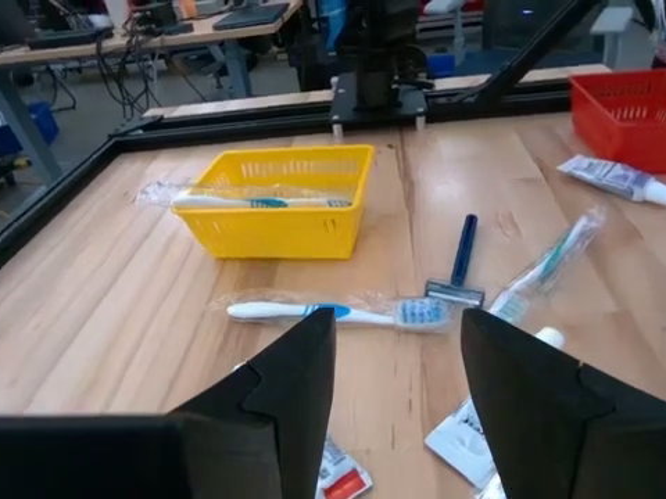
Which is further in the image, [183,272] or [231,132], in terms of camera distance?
[231,132]

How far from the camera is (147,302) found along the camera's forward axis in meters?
0.36

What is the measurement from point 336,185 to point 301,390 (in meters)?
0.36

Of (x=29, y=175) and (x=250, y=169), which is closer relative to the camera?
(x=250, y=169)

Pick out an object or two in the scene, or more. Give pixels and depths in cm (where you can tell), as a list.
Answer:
- blue toothbrush (342, 312)
- razor (462, 261): 34.2 cm

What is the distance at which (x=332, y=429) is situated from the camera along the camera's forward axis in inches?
9.77

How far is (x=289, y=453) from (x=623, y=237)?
1.201ft

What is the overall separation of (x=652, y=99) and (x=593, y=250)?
11.62 inches

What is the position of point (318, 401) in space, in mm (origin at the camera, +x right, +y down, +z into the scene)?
(-3, 29, 86)

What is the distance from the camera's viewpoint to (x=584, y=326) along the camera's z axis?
278 mm

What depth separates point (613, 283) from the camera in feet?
1.00

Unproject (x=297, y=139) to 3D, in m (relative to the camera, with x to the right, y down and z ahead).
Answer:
(-0.045, -0.144, 0.593)

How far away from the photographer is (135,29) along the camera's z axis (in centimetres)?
178.5

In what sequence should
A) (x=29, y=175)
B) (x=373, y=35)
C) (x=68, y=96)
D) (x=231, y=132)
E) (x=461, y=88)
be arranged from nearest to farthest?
1. (x=373, y=35)
2. (x=231, y=132)
3. (x=461, y=88)
4. (x=29, y=175)
5. (x=68, y=96)

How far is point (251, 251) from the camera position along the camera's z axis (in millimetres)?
381

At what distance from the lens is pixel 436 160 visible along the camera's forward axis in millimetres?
491

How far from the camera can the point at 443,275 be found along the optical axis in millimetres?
338

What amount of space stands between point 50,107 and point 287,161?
3683 millimetres
